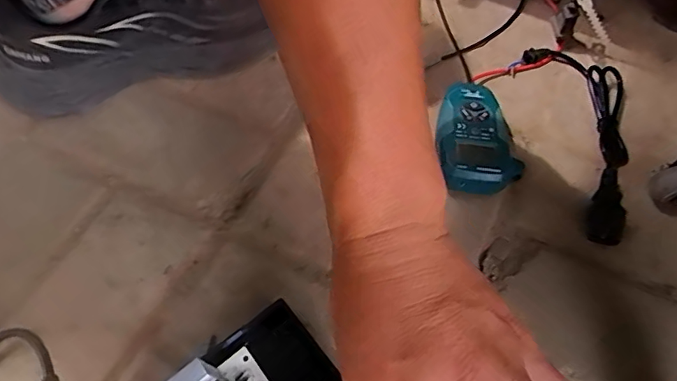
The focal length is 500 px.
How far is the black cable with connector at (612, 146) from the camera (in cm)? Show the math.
Opposite edges: (547, 49), (618, 244)
Actual size: about 18.8 cm
Size in the image = sqrt((618 - 547)^2 + (244 - 49)^2) = 208 px
Distance from the camera = focal length * actual size / size in the image = 500 * 18.8 / 208 = 45.2 cm
